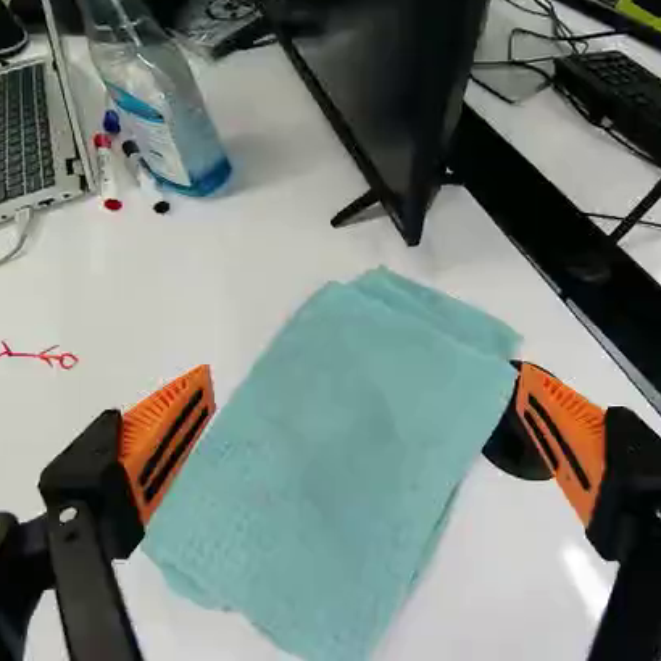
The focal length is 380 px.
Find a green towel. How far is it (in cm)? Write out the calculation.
Position in the image: (320, 469)
Edge pixels: (243, 615), (440, 293)
Size in pixels = √((440 − 243)² + (615 − 293)²) = 377 px
Actual size ≈ 26.8 cm
Distance = focal length × actual size / size in pixels = 380 × 26.8 / 377 = 27.0 cm
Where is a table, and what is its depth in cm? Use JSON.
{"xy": [239, 265], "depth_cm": 37.6}
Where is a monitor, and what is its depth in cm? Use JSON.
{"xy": [366, 16], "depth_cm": 26.4}
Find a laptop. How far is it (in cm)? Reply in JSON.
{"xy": [5, 131], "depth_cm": 46.4}
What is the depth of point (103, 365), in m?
0.323
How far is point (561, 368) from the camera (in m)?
0.321
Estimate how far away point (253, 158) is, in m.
0.454
